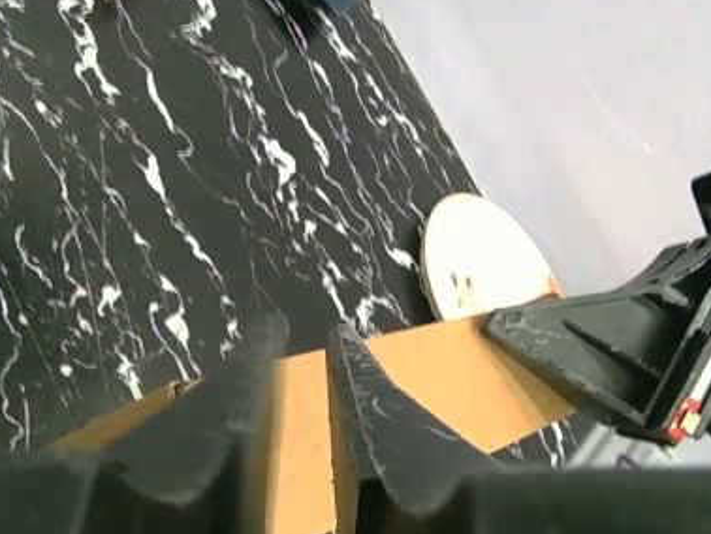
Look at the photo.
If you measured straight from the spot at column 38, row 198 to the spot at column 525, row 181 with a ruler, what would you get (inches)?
That's roughly 21.8 in.

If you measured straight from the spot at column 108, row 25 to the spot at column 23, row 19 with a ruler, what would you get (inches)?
That's roughly 2.6 in.

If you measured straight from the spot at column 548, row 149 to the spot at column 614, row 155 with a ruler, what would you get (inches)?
That's roughly 2.7 in.

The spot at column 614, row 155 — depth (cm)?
Around 76.3 cm.

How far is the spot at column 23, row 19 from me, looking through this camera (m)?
Estimated at 0.468 m.

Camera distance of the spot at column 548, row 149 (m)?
Somewhere near 0.801 m.

